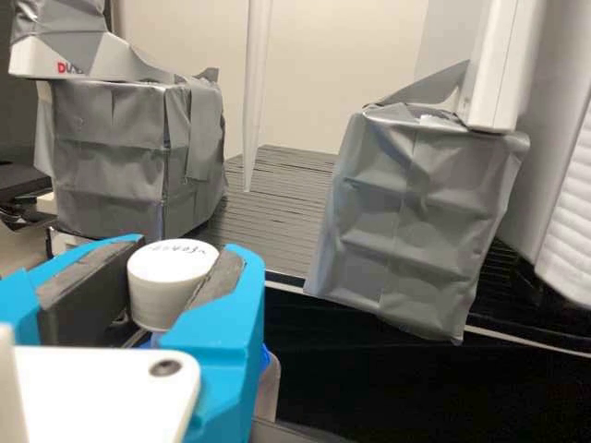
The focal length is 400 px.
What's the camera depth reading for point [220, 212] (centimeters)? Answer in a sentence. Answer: The camera is 39 cm from point [220, 212].
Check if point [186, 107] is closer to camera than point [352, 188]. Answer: no
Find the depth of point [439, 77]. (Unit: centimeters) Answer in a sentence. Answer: That's 25 cm.
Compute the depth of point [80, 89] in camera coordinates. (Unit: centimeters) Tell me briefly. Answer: About 27 cm.
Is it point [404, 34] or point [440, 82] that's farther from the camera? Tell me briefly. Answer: Farther: point [404, 34]
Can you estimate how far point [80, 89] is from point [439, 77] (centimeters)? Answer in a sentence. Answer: I'd say 23 cm.
